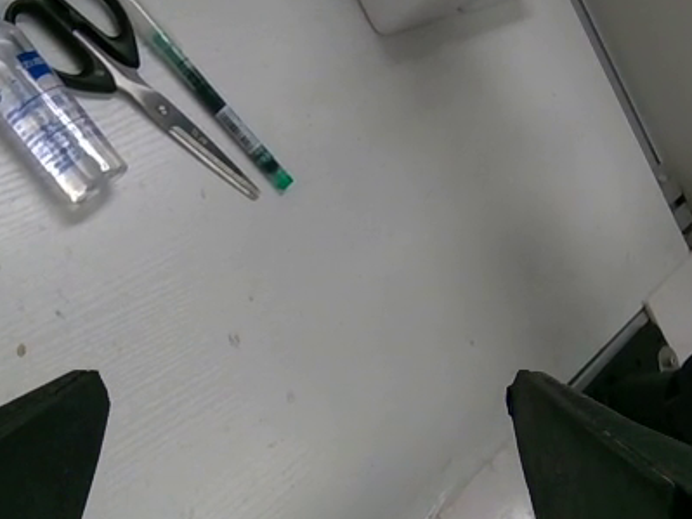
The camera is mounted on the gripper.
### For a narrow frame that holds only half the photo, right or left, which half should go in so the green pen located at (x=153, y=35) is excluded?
Right.

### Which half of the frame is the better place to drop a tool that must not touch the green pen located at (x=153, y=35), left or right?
Right.

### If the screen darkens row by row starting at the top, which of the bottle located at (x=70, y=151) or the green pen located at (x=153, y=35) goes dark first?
The green pen.

